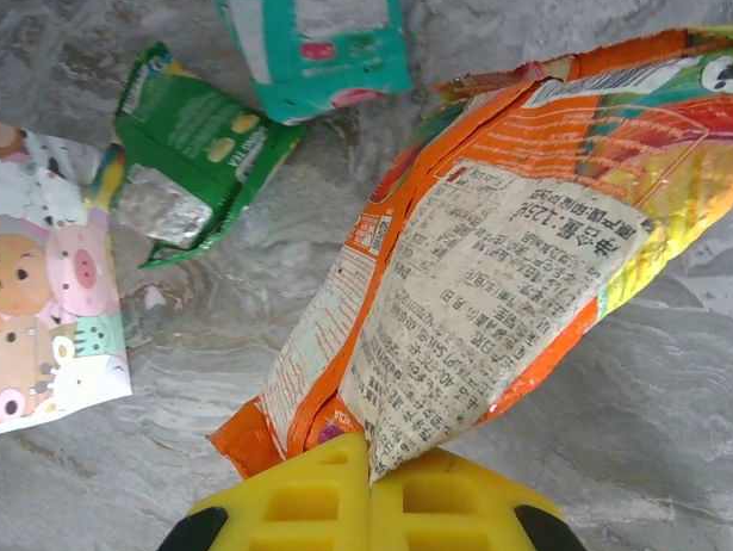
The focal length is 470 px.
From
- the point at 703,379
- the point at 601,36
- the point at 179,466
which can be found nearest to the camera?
the point at 703,379

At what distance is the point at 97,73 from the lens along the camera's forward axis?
0.39 meters

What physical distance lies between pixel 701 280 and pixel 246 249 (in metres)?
0.27

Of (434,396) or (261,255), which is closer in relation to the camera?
(434,396)

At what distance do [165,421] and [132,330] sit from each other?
0.08 meters

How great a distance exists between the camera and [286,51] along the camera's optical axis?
243mm

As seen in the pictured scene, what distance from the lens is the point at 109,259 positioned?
37.2 cm

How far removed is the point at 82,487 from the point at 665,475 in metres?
0.43

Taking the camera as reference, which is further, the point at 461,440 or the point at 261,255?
the point at 261,255

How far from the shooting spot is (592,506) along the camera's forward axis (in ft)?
0.76

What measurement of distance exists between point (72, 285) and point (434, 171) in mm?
307

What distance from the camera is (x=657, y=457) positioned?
8.74 inches

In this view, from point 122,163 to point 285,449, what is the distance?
0.26 metres

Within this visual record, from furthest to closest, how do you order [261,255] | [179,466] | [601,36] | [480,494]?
[179,466] > [261,255] > [601,36] > [480,494]

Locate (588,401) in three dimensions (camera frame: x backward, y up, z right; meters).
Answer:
(-0.235, -0.064, 0.113)

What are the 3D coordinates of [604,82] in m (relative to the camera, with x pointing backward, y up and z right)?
(-0.095, 0.039, 0.049)

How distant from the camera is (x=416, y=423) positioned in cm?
7.5

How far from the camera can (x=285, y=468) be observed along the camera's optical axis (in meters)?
0.07

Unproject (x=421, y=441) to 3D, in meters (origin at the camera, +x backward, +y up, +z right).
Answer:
(-0.072, -0.026, 0.009)

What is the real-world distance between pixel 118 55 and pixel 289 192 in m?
0.21

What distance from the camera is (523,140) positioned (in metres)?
0.10

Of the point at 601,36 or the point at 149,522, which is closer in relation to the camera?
the point at 601,36

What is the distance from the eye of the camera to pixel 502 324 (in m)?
0.07
